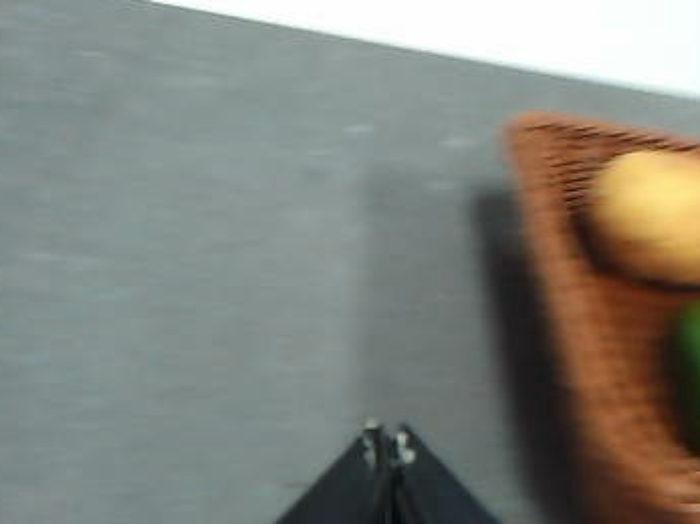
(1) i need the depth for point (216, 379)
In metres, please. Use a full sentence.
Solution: Point (216, 379) appears at a camera distance of 0.34 metres.
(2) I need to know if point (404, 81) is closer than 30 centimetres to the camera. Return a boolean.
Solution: False
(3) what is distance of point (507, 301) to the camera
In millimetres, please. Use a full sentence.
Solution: Along the camera's viewing axis, point (507, 301) is 433 millimetres out.
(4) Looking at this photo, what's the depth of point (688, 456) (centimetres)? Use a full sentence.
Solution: The camera sees point (688, 456) at a depth of 34 centimetres.
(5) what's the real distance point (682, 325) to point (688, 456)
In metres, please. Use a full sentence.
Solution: The straight-line distance between point (682, 325) and point (688, 456) is 0.07 metres.
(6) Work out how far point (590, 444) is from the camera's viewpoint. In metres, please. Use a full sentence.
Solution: The distance from the camera to point (590, 444) is 0.30 metres.
